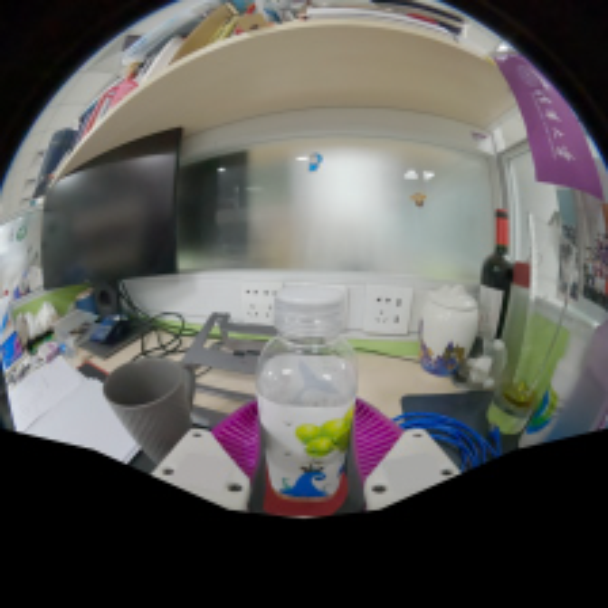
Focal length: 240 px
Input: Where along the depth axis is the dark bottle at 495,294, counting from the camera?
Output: 0.288 m
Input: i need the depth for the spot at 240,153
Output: 0.400 m
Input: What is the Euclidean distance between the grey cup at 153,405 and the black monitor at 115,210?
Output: 0.471 m
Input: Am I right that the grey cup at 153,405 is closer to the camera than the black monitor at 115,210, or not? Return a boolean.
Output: true
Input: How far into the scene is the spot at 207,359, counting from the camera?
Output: 0.323 m
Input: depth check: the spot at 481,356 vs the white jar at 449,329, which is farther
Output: the white jar at 449,329
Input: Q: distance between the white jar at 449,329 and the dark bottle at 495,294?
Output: 0.117 m
